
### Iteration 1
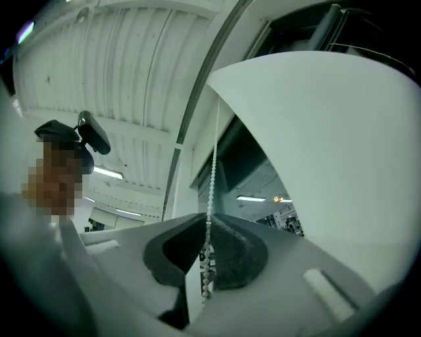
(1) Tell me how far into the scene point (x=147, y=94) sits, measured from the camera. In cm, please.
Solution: The camera is 92.5 cm from point (x=147, y=94).
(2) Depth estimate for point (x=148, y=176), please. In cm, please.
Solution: Depth: 203.2 cm.
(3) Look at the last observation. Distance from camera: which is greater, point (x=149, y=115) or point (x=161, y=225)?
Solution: Probably point (x=149, y=115).
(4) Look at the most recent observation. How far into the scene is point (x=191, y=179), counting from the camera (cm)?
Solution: It's about 93.8 cm away.

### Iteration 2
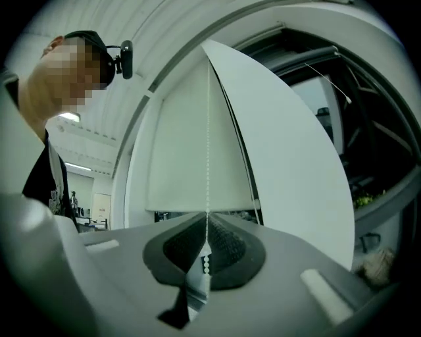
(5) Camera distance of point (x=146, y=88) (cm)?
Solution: Looks like 92.3 cm.
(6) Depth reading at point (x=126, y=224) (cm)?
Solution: Roughly 50.1 cm from the viewpoint.
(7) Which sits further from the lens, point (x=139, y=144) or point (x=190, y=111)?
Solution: Point (x=139, y=144) is the farther one.

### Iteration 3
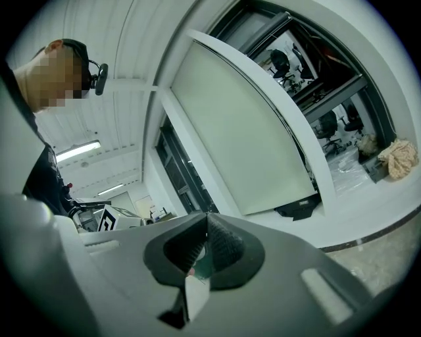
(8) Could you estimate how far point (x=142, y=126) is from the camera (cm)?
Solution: Point (x=142, y=126) sits about 170.6 cm away.
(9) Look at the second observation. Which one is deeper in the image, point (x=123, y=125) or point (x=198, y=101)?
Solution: Point (x=123, y=125) is the farther one.
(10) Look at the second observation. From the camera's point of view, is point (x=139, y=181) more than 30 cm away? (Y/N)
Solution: Y
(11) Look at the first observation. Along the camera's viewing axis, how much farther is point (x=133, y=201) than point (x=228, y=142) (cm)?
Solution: Estimated 184.6 cm.
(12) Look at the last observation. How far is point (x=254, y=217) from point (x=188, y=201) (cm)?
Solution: Just about 159.1 cm.
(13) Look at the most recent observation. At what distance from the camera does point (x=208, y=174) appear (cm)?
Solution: Looks like 99.6 cm.
